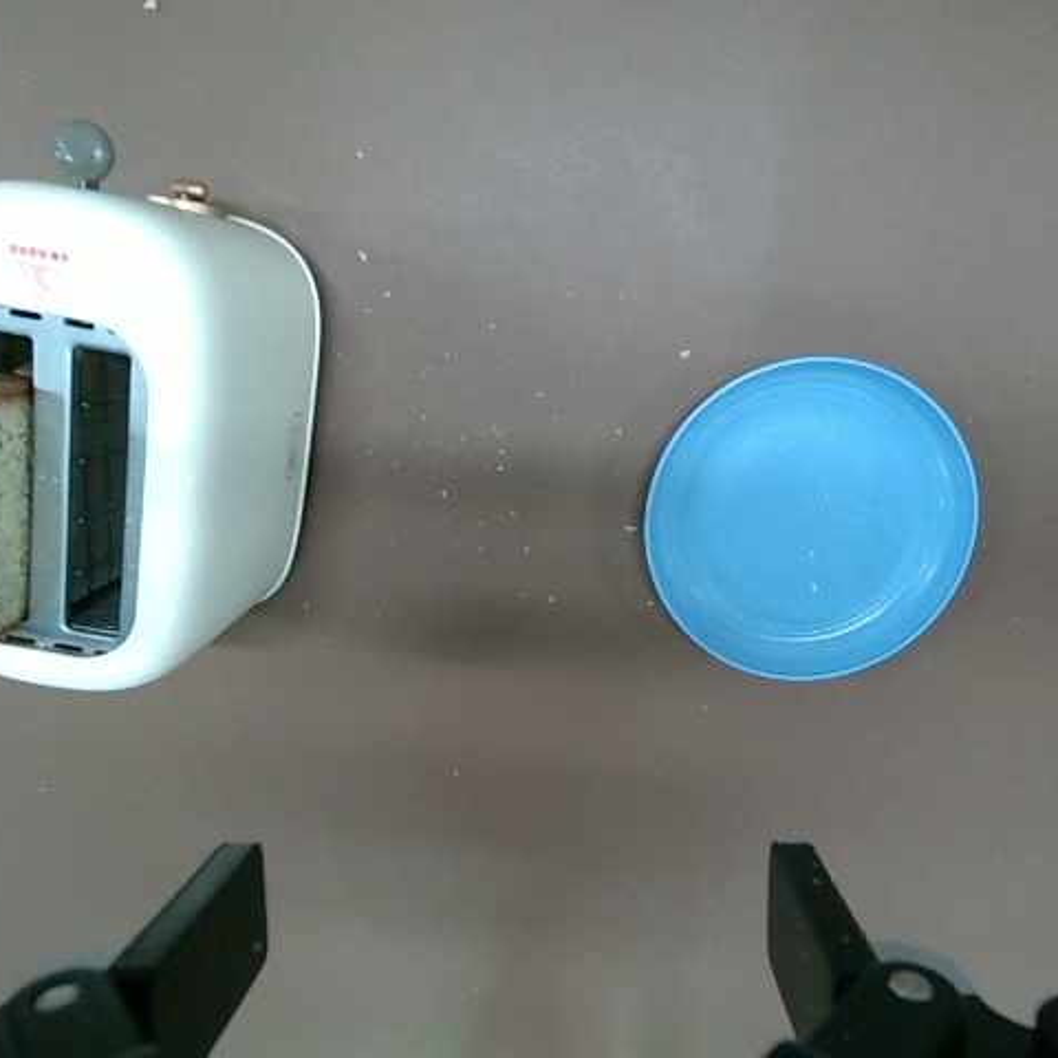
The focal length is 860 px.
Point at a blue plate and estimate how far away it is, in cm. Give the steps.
Pixel: (814, 494)
Opposite edges: (646, 517), (977, 517)
Span in pixels = 977 - 646 = 331 px
Actual span ≈ 19.7 cm
Distance from the camera = focal length × actual span / span in pixels = 860 × 19.7 / 331 = 51.2 cm
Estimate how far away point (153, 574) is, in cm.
37.5
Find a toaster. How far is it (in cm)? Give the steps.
Pixel: (162, 314)
Opposite edges: (97, 687), (117, 196)
Span in pixels = √((117 - 97)² + (687 - 196)²) = 491 px
Actual span ≈ 21.5 cm
Distance from the camera = focal length × actual span / span in pixels = 860 × 21.5 / 491 = 37.7 cm
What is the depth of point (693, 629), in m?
0.527
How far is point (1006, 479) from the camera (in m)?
0.523
